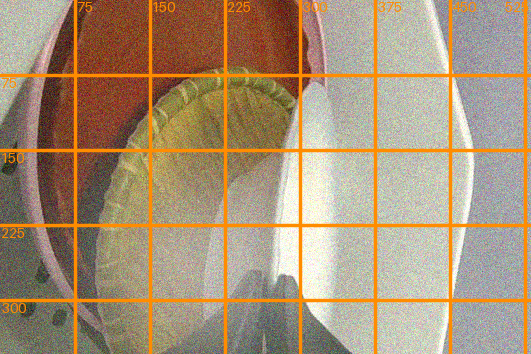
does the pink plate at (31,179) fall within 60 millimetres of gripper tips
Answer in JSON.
{"answer": false}
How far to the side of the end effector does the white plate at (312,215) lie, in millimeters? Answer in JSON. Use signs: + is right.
{"right_mm": 16}
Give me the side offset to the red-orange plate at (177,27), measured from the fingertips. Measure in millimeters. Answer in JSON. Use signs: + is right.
{"right_mm": -42}
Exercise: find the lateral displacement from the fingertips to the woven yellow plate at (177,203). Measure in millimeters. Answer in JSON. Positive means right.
{"right_mm": -43}
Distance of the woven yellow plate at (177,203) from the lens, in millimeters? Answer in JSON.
{"answer_mm": 193}
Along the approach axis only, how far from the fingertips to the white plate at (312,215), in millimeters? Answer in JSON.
{"answer_mm": 91}
